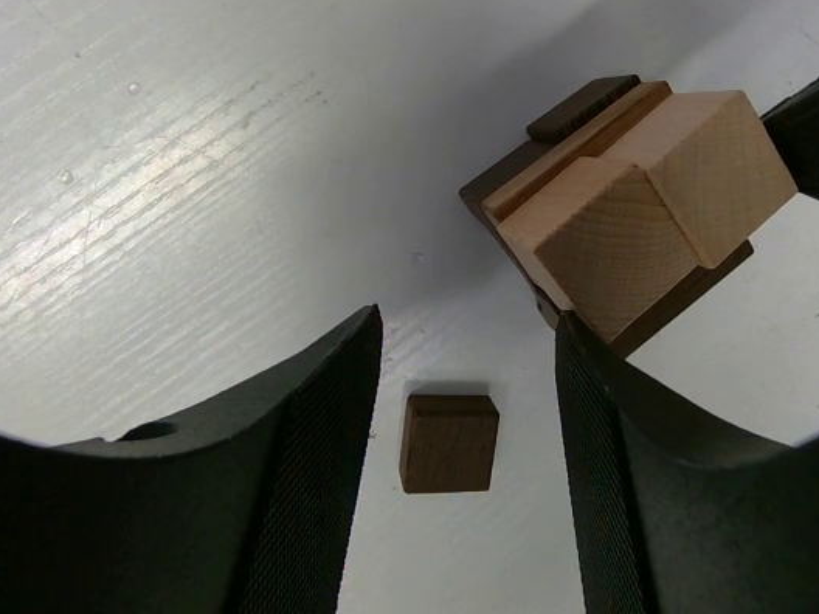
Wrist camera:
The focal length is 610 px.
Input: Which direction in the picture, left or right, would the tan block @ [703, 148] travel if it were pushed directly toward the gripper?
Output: Left.
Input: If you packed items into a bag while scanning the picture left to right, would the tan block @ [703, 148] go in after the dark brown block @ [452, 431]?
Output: Yes.
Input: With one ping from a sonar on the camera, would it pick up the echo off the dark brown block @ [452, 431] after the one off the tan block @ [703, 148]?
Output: Yes.
